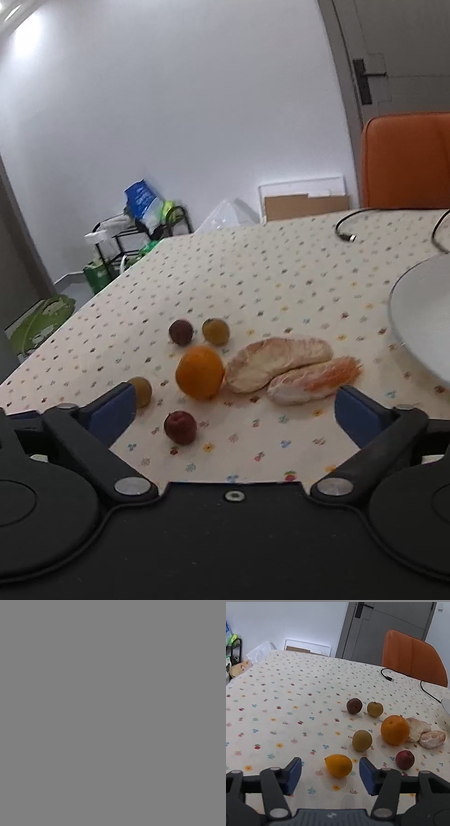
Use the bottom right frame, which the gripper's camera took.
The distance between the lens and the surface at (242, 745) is 0.18 m.
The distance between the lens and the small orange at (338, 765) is 0.17 m.
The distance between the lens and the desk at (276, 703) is 0.27 m.
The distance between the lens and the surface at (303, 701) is 0.29 m.
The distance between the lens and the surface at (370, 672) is 0.53 m.
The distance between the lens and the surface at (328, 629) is 1.61 m.
